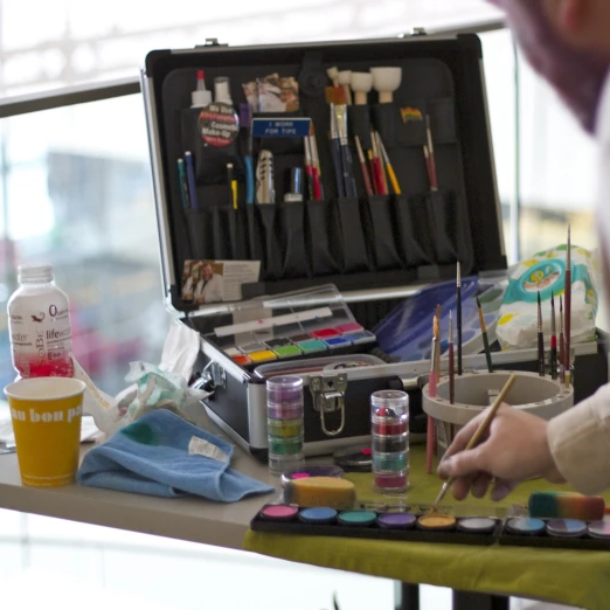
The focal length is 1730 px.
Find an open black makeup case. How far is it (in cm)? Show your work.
Location: (331, 221)
Opposite edges: (282, 46), (369, 435)
Apparent size = √((369 − 282)² + (435 − 46)²) = 399 px
Physical size ≈ 51.5 cm
Distance from the camera = focal length × physical size / apparent size = 1730 × 51.5 / 399 = 223.3 cm
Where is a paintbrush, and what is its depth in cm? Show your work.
Location: (568, 306)
Opposite edges: (567, 388), (569, 223)
Apparent size = √((569 − 567)² + (388 − 223)²) = 165 px
Physical size ≈ 17.4 cm
Distance from the camera = focal length × physical size / apparent size = 1730 × 17.4 / 165 = 182.4 cm
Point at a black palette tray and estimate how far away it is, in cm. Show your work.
Location: (371, 531)
Opposite edges: (251, 524), (494, 540)
Apparent size = √((494 − 251)² + (540 − 524)²) = 244 px
Physical size ≈ 22.9 cm
Distance from the camera = focal length × physical size / apparent size = 1730 × 22.9 / 244 = 162.4 cm
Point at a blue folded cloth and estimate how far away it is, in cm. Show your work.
Location: (166, 463)
Opposite edges: (87, 453), (271, 489)
Apparent size = √((271 − 87)² + (489 − 453)²) = 187 px
Physical size ≈ 19.2 cm
Distance from the camera = focal length × physical size / apparent size = 1730 × 19.2 / 187 = 177.6 cm
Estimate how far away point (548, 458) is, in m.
1.526
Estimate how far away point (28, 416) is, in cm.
174.0
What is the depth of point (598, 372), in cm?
192.5
